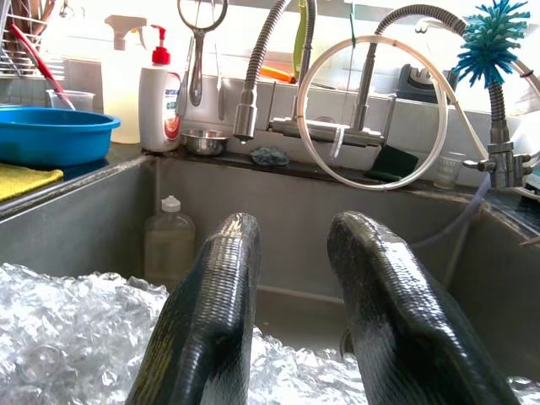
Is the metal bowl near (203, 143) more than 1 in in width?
yes
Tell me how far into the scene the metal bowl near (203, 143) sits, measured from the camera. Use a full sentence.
Along the camera's viewing axis, the metal bowl near (203, 143) is 56.9 cm out.
